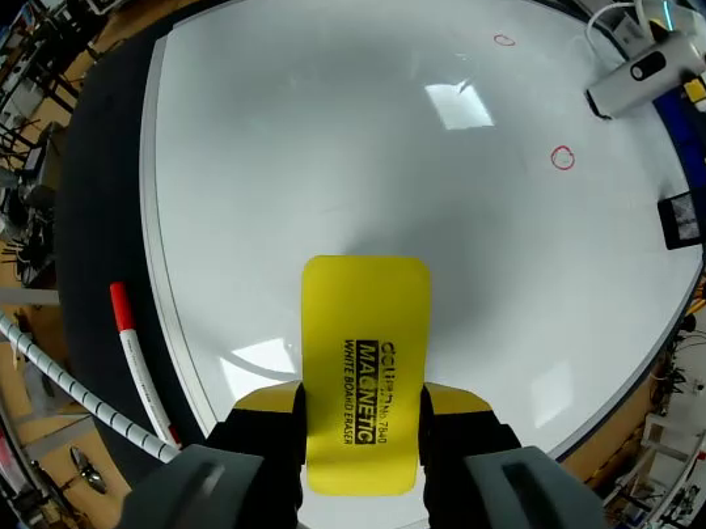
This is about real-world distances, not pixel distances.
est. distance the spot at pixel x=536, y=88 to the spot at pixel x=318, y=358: 12.4in.
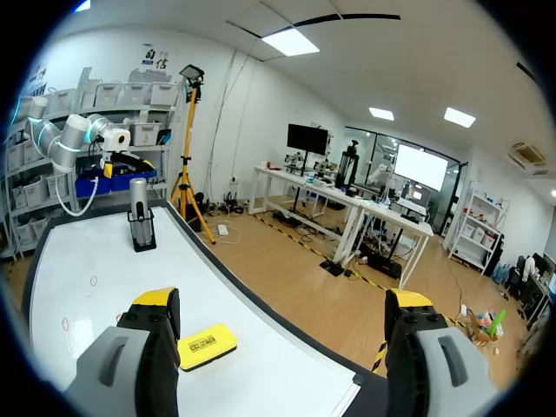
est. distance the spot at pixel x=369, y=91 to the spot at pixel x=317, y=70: 44.6in.
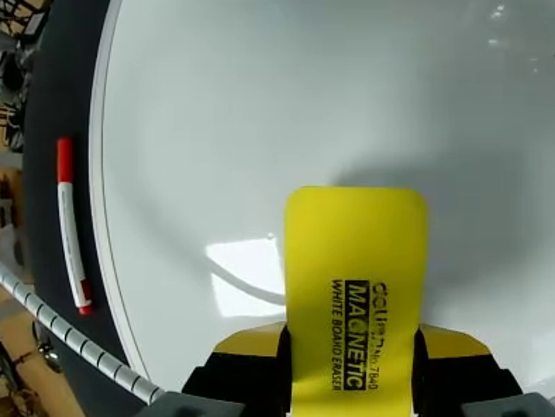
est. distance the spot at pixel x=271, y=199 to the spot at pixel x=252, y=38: 3.9in.
